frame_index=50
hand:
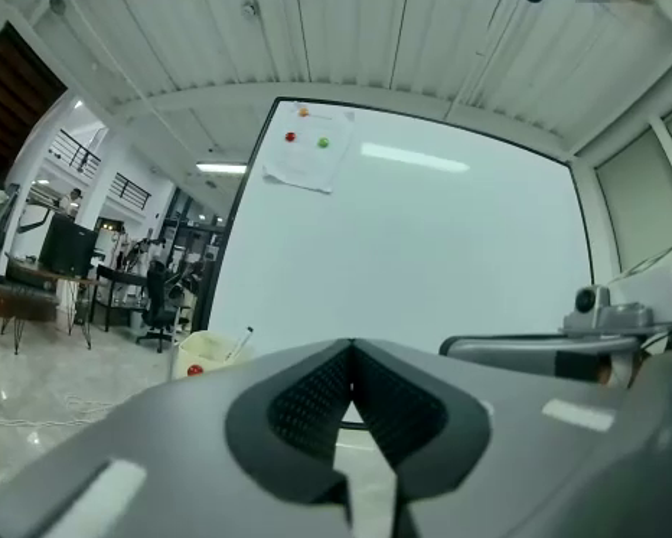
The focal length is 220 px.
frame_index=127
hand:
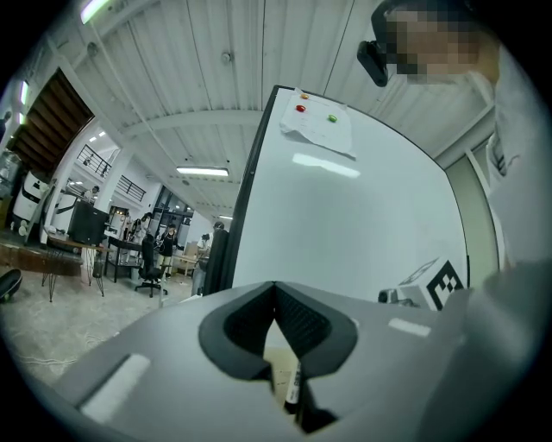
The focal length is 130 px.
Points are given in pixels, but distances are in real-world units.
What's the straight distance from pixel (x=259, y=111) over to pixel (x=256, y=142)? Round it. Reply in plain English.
Between pixel (x=259, y=111) and pixel (x=256, y=142), the distance is 62 inches.
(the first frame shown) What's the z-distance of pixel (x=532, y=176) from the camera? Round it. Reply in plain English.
The estimated depth of pixel (x=532, y=176) from the camera is 19 inches.
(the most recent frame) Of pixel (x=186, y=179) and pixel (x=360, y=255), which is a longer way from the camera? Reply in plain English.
Measured from the camera, the farther of pixel (x=186, y=179) and pixel (x=360, y=255) is pixel (x=186, y=179).
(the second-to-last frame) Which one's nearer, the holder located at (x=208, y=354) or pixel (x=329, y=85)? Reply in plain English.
Between the holder located at (x=208, y=354) and pixel (x=329, y=85), the one that comes first in depth is the holder located at (x=208, y=354).
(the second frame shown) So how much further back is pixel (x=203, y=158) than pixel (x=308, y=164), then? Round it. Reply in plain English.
Compared with pixel (x=308, y=164), pixel (x=203, y=158) is farther from the lens by 77 inches.
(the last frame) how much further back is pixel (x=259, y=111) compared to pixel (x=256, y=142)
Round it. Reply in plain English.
How much farther pixel (x=259, y=111) is than pixel (x=256, y=142) from the camera: 42 inches.
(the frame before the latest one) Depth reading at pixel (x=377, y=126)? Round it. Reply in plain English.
Pixel (x=377, y=126) has a depth from the camera of 20 inches.
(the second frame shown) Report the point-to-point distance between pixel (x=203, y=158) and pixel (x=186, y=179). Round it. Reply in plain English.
The real-world distance between pixel (x=203, y=158) and pixel (x=186, y=179) is approximately 34 inches.
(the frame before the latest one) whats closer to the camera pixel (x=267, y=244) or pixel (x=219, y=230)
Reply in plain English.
Measured from the camera, the closer of pixel (x=267, y=244) and pixel (x=219, y=230) is pixel (x=267, y=244).
